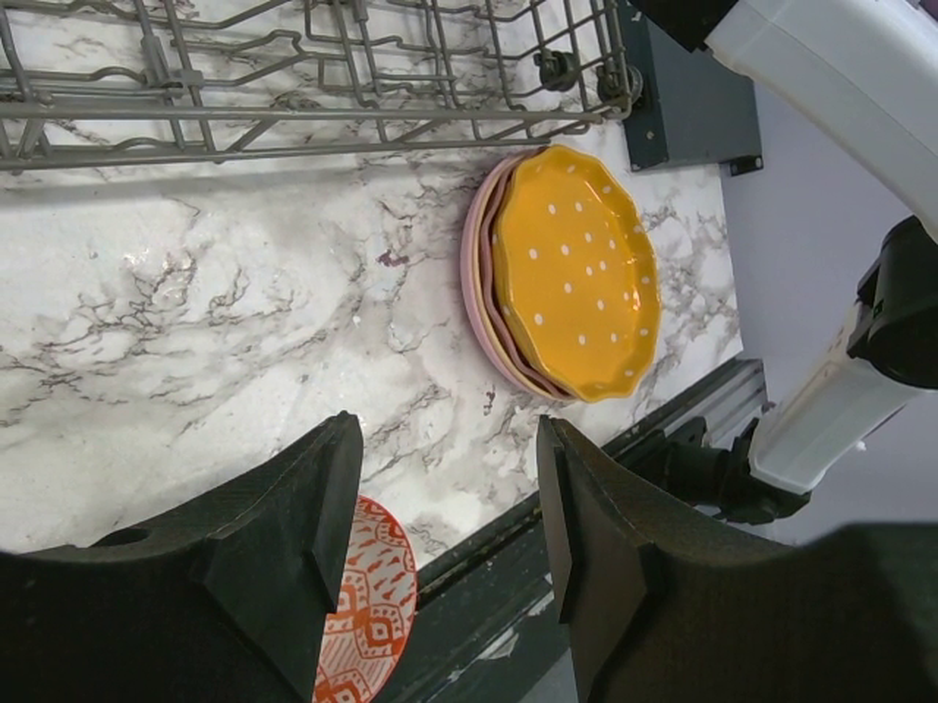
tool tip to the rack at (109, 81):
252 mm.
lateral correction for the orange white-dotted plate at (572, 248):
Right.
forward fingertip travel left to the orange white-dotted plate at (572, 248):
272 mm.
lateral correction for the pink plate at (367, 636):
Left.
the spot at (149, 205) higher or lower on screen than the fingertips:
Higher.
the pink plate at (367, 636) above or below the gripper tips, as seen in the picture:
Below.
